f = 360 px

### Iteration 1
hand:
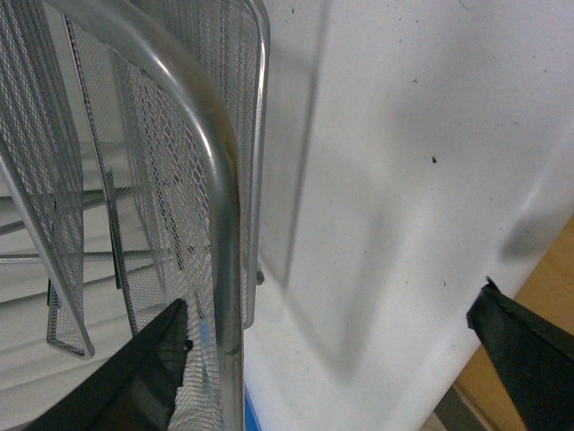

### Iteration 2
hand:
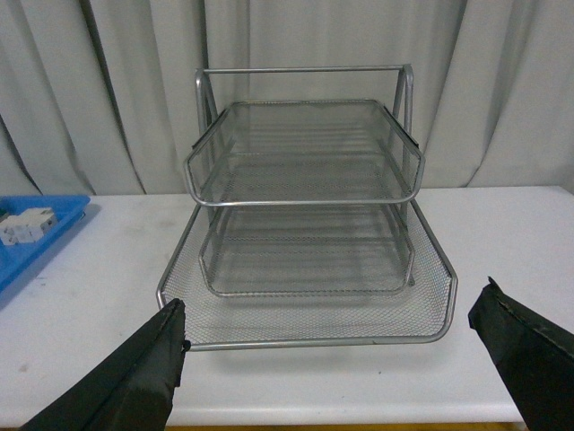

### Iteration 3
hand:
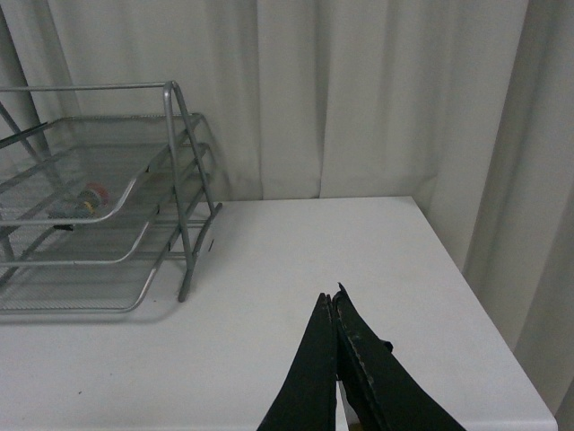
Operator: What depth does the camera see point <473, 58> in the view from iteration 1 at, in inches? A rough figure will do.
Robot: 4 inches
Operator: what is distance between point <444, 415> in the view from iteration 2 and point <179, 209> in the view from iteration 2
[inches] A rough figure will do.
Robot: 21 inches
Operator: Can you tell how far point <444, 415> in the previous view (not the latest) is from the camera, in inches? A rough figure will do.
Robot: 13 inches
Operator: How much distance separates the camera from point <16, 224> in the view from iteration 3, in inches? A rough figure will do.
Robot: 15 inches
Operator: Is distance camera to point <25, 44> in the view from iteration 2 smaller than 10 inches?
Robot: no
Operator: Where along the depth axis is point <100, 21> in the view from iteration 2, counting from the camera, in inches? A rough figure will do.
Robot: 21 inches
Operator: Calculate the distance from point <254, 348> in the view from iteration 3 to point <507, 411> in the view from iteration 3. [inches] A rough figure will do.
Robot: 10 inches
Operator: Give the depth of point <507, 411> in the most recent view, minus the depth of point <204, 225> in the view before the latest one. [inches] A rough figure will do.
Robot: -4 inches
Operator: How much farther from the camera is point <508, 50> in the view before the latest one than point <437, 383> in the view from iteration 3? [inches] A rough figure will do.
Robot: 8 inches
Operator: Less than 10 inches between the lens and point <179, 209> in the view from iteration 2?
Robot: no
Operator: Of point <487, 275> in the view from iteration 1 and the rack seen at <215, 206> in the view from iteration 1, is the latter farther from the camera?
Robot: no
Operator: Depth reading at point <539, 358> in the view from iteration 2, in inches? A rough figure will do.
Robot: 3 inches
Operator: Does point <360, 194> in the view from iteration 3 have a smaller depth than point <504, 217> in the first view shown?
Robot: no
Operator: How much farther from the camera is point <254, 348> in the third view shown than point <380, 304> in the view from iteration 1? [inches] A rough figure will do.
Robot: 9 inches
